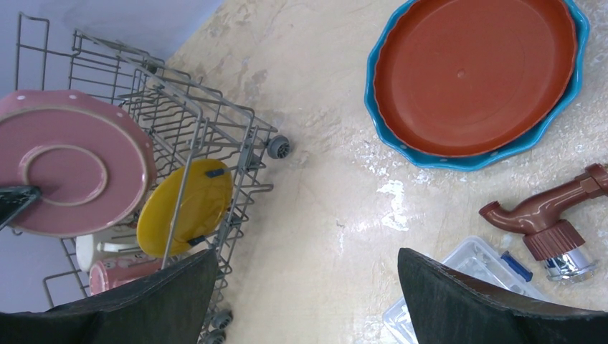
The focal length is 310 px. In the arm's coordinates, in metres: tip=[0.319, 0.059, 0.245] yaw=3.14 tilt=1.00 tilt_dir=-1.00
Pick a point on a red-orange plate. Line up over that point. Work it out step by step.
Red-orange plate: pixel (475, 64)
Where the gripper would land: (449, 218)
Error right in the image ≈ 0.033 m
Error up in the image ≈ 0.152 m
Image right, in the arm's axes = (cos(yaw), sin(yaw)) = (cos(3.14), sin(3.14)) = (-1.000, 0.002)
Image up, in the arm's axes = (-sin(yaw), cos(yaw)) = (-0.002, -1.000)
Move = error right × image right + error up × image up = 0.033 × (-1.000, 0.002) + 0.152 × (-0.002, -1.000) = (-0.033, -0.152) m
New position = tip + move = (0.319, 0.059) + (-0.033, -0.152) = (0.286, -0.093) m
Length of the move = √((-0.033)² + (-0.152)²) = 0.156 m
Lined up already (within 0.02 m)? 0.156 ≥ 0.02, so no
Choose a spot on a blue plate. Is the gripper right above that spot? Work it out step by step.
Blue plate: pixel (425, 160)
Where the gripper would land: (449, 218)
Error right in the image ≈ -0.015 m
Error up in the image ≈ 0.060 m
Image right, in the arm's axes = (cos(yaw), sin(yaw)) = (cos(3.14), sin(3.14)) = (-1.000, 0.002)
Image up, in the arm's axes = (-sin(yaw), cos(yaw)) = (-0.002, -1.000)
Move = error right × image right + error up × image up = -0.015 × (-1.000, 0.002) + 0.060 × (-0.002, -1.000) = (0.015, -0.060) m
New position = tip + move = (0.319, 0.059) + (0.015, -0.060) = (0.334, -0.001) m
Length of the move = √(0.015² + (-0.060)²) = 0.062 m
Lined up (within 0.02 m)? 0.062 ≥ 0.02, so no
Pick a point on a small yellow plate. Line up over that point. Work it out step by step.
Small yellow plate: pixel (208, 191)
Where the gripper would land: (449, 218)
Error right in the image ≈ -0.260 m
Error up in the image ≈ 0.030 m
Image right, in the arm's axes = (cos(yaw), sin(yaw)) = (cos(3.14), sin(3.14)) = (-1.000, 0.002)
Image up, in the arm's axes = (-sin(yaw), cos(yaw)) = (-0.002, -1.000)
Move = error right × image right + error up × image up = -0.260 × (-1.000, 0.002) + 0.030 × (-0.002, -1.000) = (0.260, -0.031) m
New position = tip + move = (0.319, 0.059) + (0.260, -0.031) = (0.579, 0.028) m
Length of the move = √(0.260² + (-0.031)²) = 0.262 m
Lined up already (within 0.02 m)? 0.262 ≥ 0.02, so no
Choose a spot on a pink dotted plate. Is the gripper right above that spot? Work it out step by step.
Pink dotted plate: pixel (77, 147)
Where the gripper would land: (449, 218)
Error right in the image ≈ -0.337 m
Error up in the image ≈ 0.081 m
Image right, in the arm's axes = (cos(yaw), sin(yaw)) = (cos(3.14), sin(3.14)) = (-1.000, 0.002)
Image up, in the arm's axes = (-sin(yaw), cos(yaw)) = (-0.002, -1.000)
Move = error right × image right + error up × image up = -0.337 × (-1.000, 0.002) + 0.081 × (-0.002, -1.000) = (0.337, -0.082) m
New position = tip + move = (0.319, 0.059) + (0.337, -0.082) = (0.656, -0.023) m
Length of the move = √(0.337² + (-0.082)²) = 0.347 m
Lined up (within 0.02 m)? 0.347 ≥ 0.02, so no
